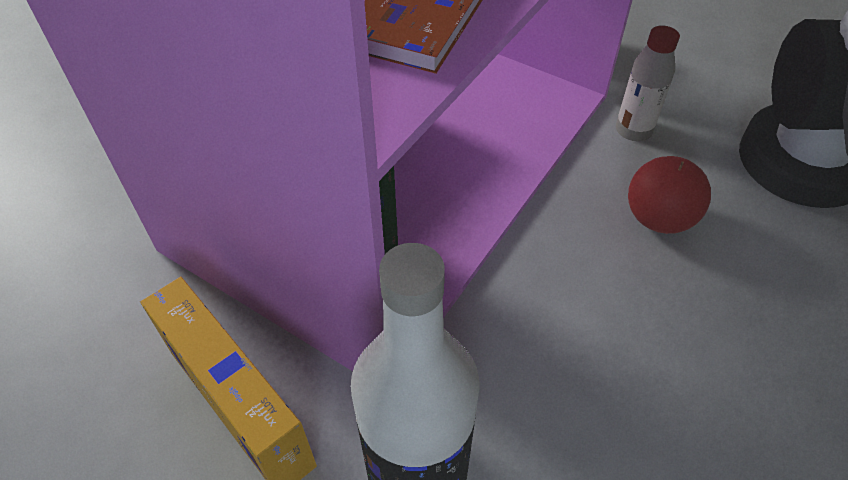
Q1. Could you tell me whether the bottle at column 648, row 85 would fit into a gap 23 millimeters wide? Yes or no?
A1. No.

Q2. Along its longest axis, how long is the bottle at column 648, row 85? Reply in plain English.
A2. Maybe 133 millimeters.

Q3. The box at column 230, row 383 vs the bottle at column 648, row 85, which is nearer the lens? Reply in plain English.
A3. The box is in front.

